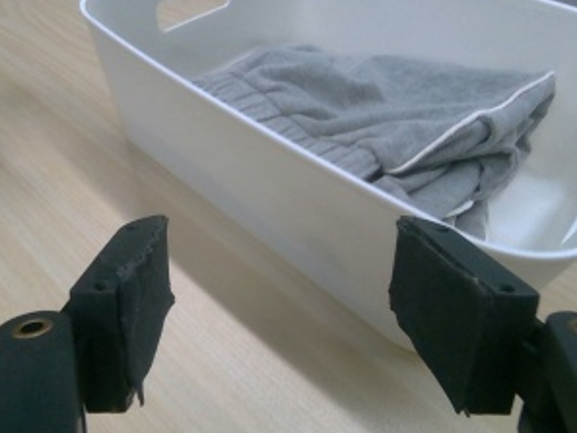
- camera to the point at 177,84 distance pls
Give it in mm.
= 181
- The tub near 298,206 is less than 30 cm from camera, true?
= Yes.
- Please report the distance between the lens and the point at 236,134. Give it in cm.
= 17.6
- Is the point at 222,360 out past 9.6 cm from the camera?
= Yes.
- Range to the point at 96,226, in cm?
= 23.9
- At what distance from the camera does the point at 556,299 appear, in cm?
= 23.8
